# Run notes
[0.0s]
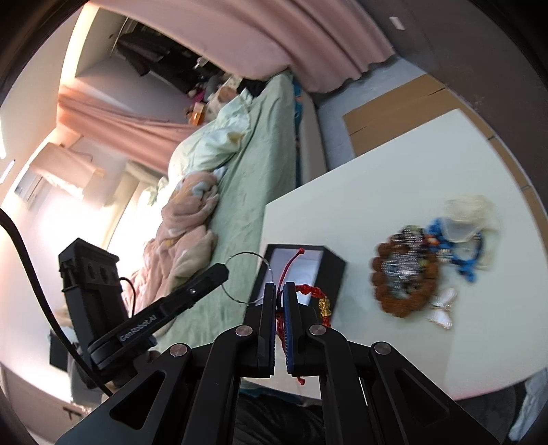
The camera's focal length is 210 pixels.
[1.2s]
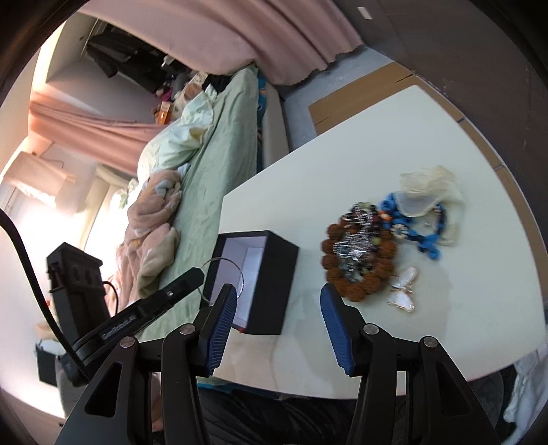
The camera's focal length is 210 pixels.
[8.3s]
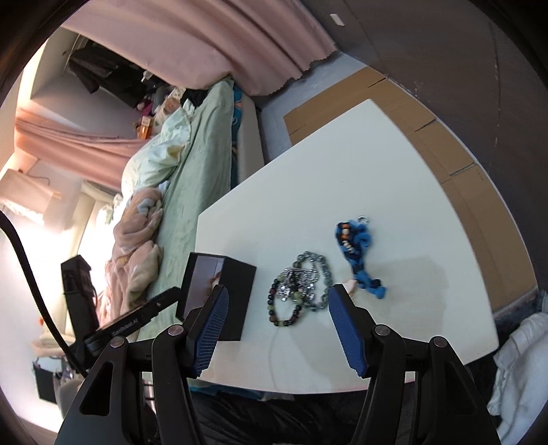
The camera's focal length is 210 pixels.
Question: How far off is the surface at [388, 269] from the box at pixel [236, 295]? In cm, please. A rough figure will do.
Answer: 19

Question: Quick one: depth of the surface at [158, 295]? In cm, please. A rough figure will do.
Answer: 22

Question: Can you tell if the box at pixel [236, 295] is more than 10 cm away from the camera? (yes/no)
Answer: yes

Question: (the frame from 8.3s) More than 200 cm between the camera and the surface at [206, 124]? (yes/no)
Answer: no

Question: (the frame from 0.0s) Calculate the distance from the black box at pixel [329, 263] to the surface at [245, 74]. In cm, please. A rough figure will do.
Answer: 140

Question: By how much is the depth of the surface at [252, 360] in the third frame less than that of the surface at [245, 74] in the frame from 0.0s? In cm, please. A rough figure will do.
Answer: 83

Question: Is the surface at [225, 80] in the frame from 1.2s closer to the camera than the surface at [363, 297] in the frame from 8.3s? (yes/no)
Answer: no

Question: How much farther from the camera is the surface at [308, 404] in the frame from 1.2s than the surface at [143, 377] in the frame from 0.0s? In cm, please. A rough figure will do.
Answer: 38

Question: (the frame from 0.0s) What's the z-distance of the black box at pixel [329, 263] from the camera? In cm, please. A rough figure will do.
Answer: 24

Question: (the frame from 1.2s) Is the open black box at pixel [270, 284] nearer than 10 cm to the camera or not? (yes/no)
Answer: no

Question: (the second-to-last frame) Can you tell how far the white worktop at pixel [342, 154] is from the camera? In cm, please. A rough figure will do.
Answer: 27

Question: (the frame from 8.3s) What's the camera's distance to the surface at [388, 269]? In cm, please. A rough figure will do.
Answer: 18

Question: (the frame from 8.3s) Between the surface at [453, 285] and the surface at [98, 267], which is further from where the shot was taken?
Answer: surface at [98, 267]

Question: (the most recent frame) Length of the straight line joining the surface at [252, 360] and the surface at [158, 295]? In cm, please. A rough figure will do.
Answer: 15

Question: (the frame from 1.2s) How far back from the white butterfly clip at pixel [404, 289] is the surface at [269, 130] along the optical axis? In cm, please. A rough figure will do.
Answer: 70

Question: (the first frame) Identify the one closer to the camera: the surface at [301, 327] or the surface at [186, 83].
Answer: surface at [301, 327]

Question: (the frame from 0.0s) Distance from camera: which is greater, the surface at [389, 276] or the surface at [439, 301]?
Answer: surface at [389, 276]

